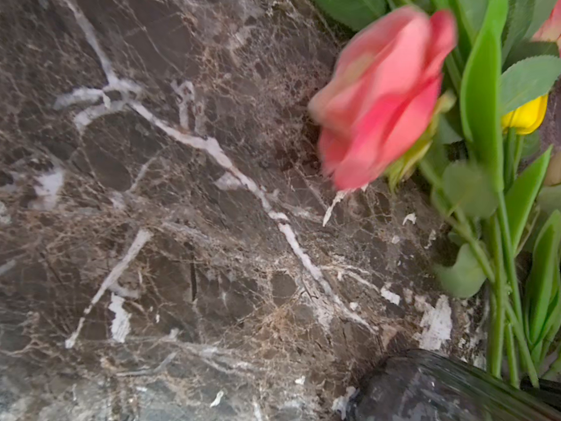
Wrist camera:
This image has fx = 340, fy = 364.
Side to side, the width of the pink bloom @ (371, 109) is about 5.0cm.
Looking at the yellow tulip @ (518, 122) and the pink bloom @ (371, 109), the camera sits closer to the pink bloom.
